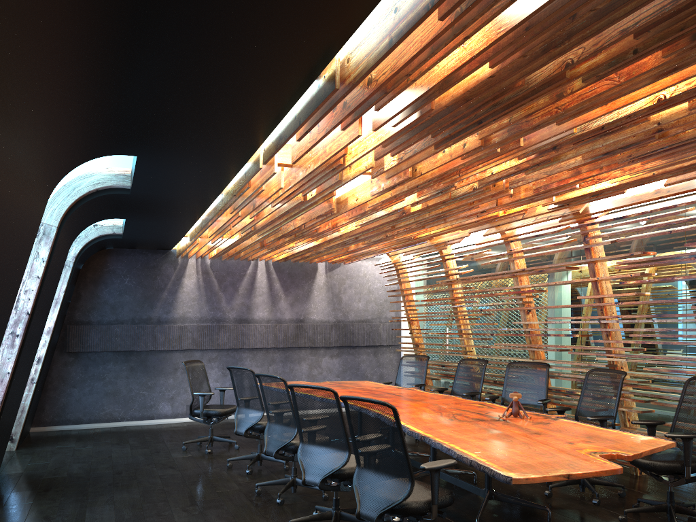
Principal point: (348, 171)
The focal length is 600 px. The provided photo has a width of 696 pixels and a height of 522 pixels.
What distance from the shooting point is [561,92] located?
3532 mm

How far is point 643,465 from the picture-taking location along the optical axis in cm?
472

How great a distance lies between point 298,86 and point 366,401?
79.0 inches

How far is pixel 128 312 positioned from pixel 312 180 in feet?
21.9

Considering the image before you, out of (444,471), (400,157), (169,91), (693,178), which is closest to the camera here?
(169,91)

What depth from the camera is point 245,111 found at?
409 cm

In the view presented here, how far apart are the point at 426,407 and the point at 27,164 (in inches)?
178

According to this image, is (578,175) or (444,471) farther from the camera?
(444,471)

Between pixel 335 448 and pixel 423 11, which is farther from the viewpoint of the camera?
pixel 335 448

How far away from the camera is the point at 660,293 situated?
7.02 meters

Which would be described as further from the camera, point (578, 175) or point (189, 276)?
point (189, 276)

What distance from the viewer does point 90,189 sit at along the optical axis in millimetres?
6123

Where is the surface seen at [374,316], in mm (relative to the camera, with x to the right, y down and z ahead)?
(537, 2974, 12242)

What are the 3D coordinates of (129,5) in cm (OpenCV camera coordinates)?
(-103, -78, 280)

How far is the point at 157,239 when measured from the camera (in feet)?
31.1

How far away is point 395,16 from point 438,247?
653 cm

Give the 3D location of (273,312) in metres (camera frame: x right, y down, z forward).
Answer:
(-1.43, 2.72, 11.48)

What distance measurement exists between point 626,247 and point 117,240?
7.57 metres

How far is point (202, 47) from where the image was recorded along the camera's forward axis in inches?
127

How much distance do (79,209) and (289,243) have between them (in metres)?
3.56

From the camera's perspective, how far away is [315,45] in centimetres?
321

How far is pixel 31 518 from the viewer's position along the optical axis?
16.8 ft

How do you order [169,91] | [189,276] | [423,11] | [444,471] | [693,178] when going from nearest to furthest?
1. [423,11]
2. [169,91]
3. [693,178]
4. [444,471]
5. [189,276]
